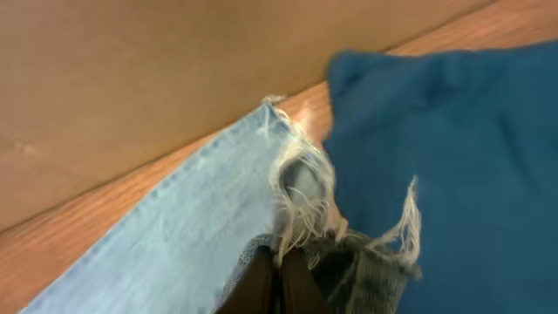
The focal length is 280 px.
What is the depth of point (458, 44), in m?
0.330
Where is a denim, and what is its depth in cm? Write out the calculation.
Position in the image: (158, 266)
Endpoints: (140, 201), (222, 290)
Size in the image = sqrt((222 - 140)**2 + (290 - 201)**2) = 121 px
Physical size ~ 13.4 cm
Distance from the camera = focal length * physical size / size in the image = 280 * 13.4 / 121 = 31.0 cm
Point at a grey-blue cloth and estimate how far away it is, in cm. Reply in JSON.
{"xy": [446, 116], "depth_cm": 28.8}
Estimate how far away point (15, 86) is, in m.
0.186
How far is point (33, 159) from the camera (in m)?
0.251
